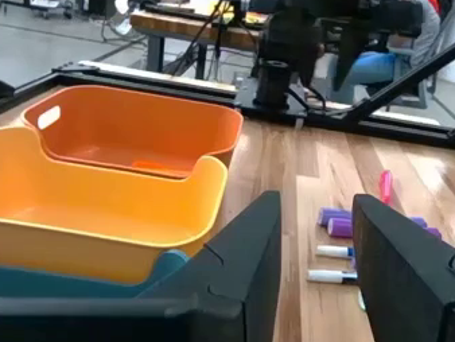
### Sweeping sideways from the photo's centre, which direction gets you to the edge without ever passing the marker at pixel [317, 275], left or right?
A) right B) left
B

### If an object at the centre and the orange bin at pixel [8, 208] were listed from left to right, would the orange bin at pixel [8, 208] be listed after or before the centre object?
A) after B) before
B

